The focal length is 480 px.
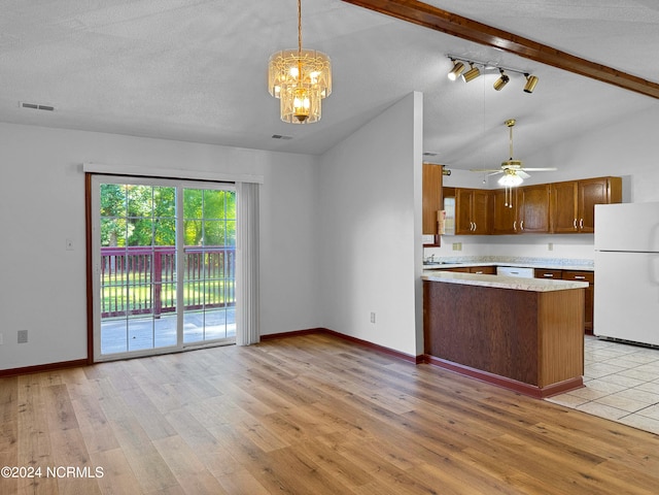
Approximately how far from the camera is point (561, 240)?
704 cm

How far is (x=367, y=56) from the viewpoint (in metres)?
4.13

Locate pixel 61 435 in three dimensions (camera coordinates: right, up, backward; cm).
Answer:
(-180, -126, -319)

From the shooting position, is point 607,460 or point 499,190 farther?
point 499,190

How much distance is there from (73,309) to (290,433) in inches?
116

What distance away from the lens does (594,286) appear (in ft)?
19.7

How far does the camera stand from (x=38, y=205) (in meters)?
4.69

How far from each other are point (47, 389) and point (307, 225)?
3.50 metres

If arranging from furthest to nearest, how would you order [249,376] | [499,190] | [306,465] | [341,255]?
[499,190], [341,255], [249,376], [306,465]

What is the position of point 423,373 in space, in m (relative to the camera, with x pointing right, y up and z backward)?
(0.91, -1.21, -4.57)

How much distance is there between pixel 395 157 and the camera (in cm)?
512

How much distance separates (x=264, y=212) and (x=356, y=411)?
316 cm

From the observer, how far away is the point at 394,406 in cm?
370

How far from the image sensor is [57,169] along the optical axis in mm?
4777

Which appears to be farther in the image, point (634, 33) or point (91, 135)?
point (91, 135)

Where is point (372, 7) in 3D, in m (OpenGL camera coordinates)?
(0.28, 1.56, -3.09)

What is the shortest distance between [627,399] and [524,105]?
3.37 metres

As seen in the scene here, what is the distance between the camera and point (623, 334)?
566 cm

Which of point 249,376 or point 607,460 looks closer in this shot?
point 607,460

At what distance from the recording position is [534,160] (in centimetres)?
732

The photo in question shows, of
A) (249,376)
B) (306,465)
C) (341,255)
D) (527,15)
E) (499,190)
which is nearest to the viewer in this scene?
(306,465)

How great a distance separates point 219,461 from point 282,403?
101 centimetres

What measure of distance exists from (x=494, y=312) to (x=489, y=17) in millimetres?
2402
